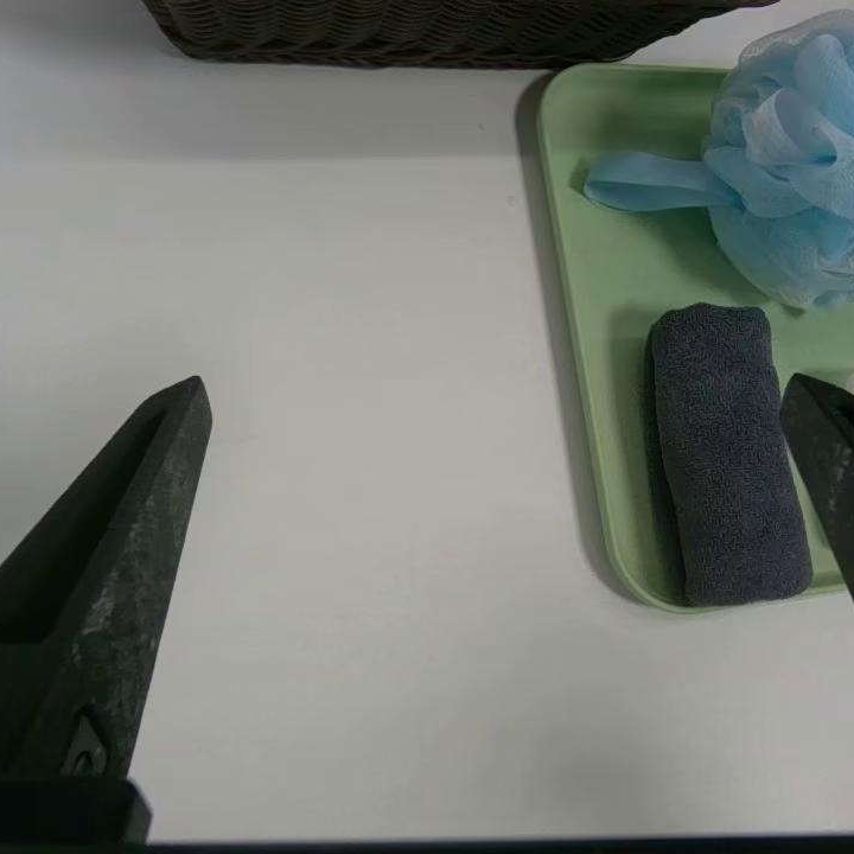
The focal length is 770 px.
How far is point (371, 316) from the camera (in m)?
0.34
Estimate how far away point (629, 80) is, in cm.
38.9
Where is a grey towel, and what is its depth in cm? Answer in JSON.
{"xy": [731, 484], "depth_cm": 31.0}
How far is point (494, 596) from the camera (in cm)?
32.4
